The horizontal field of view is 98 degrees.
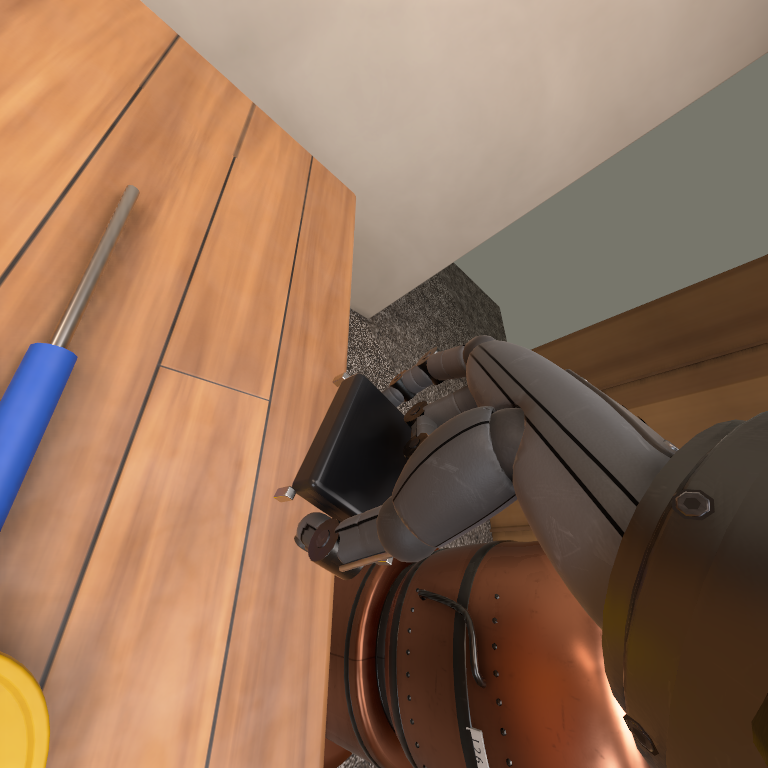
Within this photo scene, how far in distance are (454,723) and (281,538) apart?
389 mm

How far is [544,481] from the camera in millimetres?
64

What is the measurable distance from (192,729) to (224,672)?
30mm

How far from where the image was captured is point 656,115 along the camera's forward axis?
951mm

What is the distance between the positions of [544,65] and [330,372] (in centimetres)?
103.7

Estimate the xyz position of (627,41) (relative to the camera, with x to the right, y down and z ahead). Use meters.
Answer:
(0.598, -0.841, 0.814)

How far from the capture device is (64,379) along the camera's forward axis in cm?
21.6

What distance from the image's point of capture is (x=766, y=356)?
1368 millimetres

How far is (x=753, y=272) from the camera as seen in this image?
148.4 cm

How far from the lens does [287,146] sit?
0.50 m

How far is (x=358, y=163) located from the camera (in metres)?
1.06

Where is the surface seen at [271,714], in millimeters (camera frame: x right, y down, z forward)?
(-85, 249, 249)

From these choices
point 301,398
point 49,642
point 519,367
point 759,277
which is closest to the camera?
point 519,367

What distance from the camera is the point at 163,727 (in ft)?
0.68

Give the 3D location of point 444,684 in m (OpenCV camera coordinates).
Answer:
(0.084, 0.420, 0.463)

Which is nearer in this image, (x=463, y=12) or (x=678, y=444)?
(x=463, y=12)

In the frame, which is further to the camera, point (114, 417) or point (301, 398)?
point (301, 398)

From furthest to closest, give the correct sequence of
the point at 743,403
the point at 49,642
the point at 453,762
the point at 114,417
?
the point at 743,403 > the point at 453,762 > the point at 114,417 > the point at 49,642

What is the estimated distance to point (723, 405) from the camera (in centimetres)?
141.1

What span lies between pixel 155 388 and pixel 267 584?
0.19 meters

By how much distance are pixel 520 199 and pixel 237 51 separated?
933 millimetres

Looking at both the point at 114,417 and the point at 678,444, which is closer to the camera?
the point at 114,417

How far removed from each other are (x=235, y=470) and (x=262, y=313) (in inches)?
6.75
